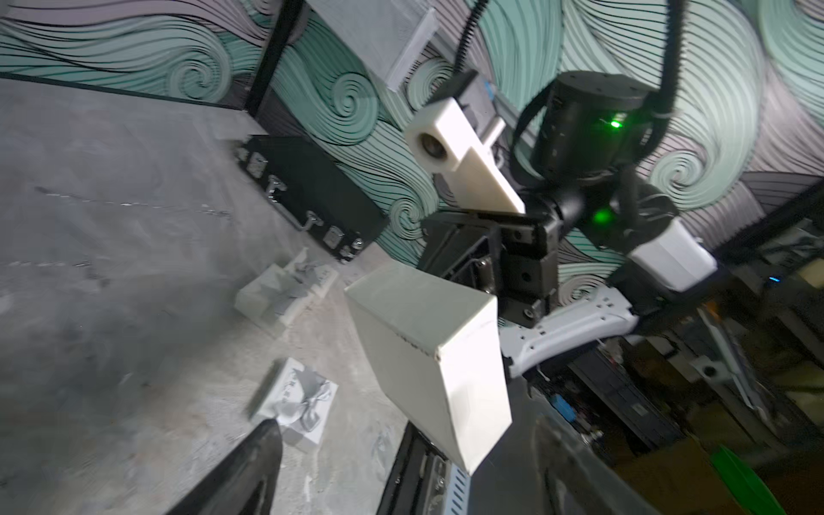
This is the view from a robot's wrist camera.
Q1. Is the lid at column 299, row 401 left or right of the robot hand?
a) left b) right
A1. a

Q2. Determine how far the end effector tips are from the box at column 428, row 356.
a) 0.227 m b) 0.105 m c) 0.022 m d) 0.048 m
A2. c

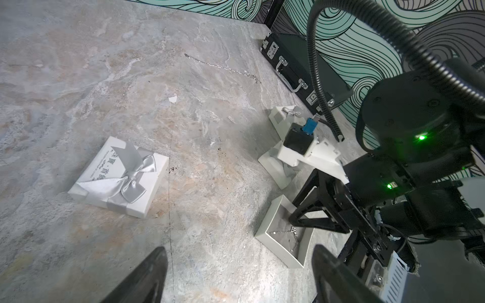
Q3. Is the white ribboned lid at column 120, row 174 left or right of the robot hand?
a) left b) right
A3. a

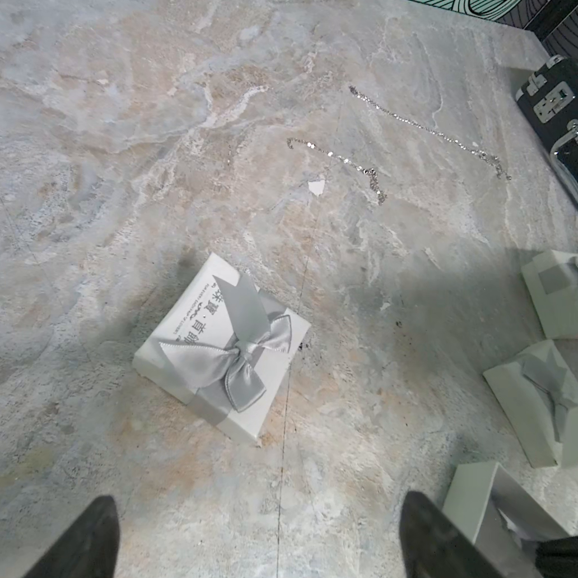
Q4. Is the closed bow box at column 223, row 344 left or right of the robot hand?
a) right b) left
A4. b

